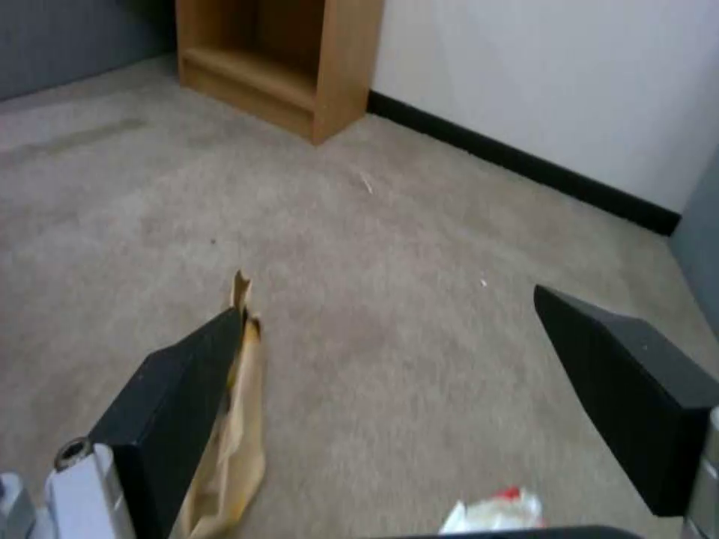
Input: How much more remote from the camera is the spot at pixel (242, 468) than the spot at pixel (662, 465) in millimetres?
Output: 212
Input: If you measured from the camera, would the spot at pixel (415, 446) or the spot at pixel (33, 479) be closer?
Output: spot at pixel (33, 479)
Input: From the camera's point of view, which is nearer: the red-and-white wrapper located at (493, 513) or the spot at pixel (632, 251)?
Output: red-and-white wrapper located at (493, 513)
Input: What's the distance to the spot at pixel (123, 153) from the camera position in millimetres?
Output: 631
Input: camera-to-spot at pixel (423, 452) minus camera-to-crumpled tan scrap located at (240, 442) in millimetres?
Output: 71
